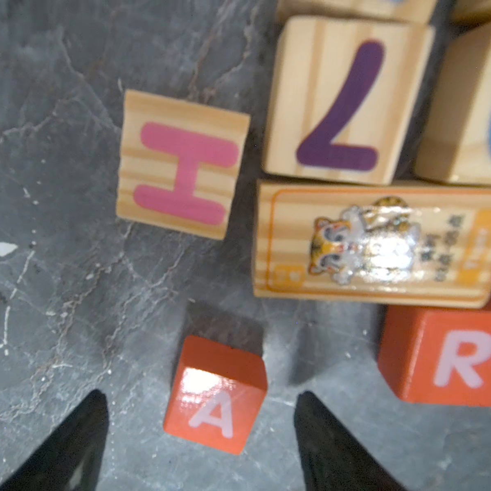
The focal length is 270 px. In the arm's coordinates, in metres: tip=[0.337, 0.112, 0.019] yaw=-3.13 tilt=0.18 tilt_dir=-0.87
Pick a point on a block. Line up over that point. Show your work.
Block: pixel (216, 395)
Spot straight below the gripper: (207, 402)
Offset right in the image ≈ 0.004 m
Offset up in the image ≈ 0.007 m
Image right, in the arm's axes = (cos(yaw), sin(yaw)) = (cos(-3.13), sin(-3.13)) = (-1.000, -0.012)
Image up, in the arm's axes = (-sin(yaw), cos(yaw)) = (0.012, -1.000)
Move = offset right × image right + offset up × image up = 0.004 × (-1.000, -0.012) + 0.007 × (0.012, -1.000) = (-0.004, -0.007) m
Target = tip + move = (0.337, 0.112) + (-0.004, -0.007) = (0.333, 0.105) m
Distance to move = √((-0.004)² + (-0.007)²) = 0.008 m
Lined up already (within 0.02 m)? 0.008 < 0.02, so yes
